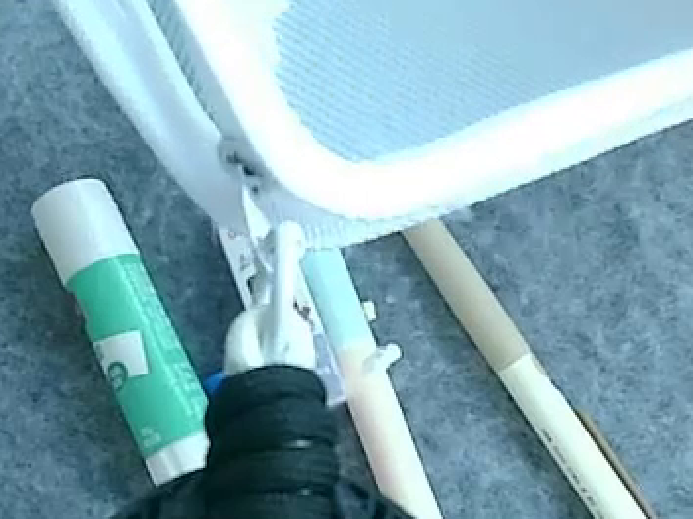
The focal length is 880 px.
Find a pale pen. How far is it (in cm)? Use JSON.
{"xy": [369, 386], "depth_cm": 21.3}
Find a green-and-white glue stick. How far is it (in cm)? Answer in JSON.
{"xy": [115, 327], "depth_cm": 20.4}
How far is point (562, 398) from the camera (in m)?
0.219
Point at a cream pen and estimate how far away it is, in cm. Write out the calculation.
Position in the image: (554, 437)
Edges: (539, 437), (578, 411)
Apparent size = √((578 − 539)² + (437 − 411)²) = 47 px
Real size ≈ 1.2 cm
Depth = focal length × real size ÷ apparent size = 880 × 1.2 ÷ 47 = 22.5 cm
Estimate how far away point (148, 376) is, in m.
0.202
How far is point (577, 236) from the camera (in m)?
0.236
